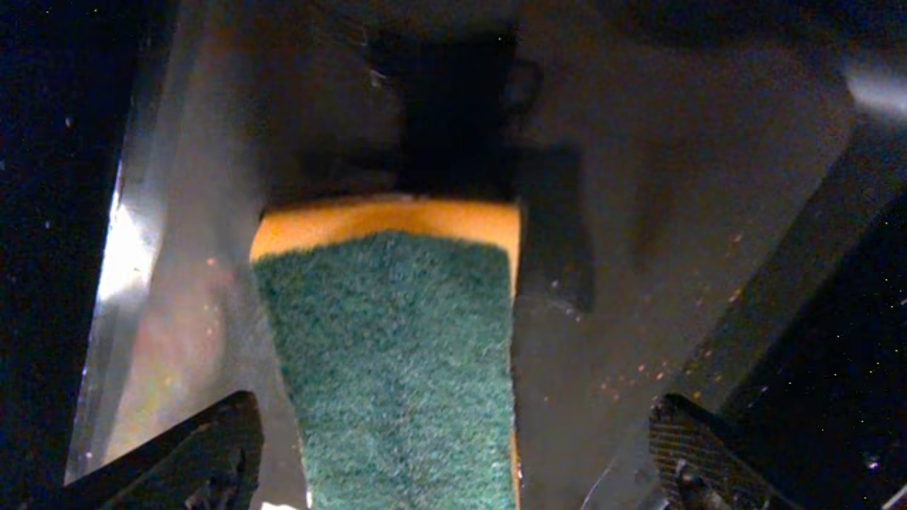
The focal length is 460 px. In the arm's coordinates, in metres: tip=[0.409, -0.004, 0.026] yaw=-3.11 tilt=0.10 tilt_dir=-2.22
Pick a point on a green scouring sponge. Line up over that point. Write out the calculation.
Green scouring sponge: pixel (389, 302)
Going straight down, the gripper lands at: (448, 337)
Error right in the picture ≈ -0.012 m
Error up in the picture ≈ 0.023 m
Picture right, in the arm's axes = (cos(yaw), sin(yaw)) = (cos(-3.11), sin(-3.11)) = (-1.000, -0.032)
Picture up, in the arm's axes = (-sin(yaw), cos(yaw)) = (0.032, -1.000)
Move = error right * picture right + error up * picture up = -0.012 * (-1.000, -0.032) + 0.023 * (0.032, -1.000) = (0.013, -0.023) m
Target = tip + move = (0.409, -0.004) + (0.013, -0.023) = (0.422, -0.027) m
Length of the move = sqrt(0.013^2 + (-0.023)^2) = 0.026 m
Lined up before moving (within 0.02 m)? 0.026 >= 0.02, so no
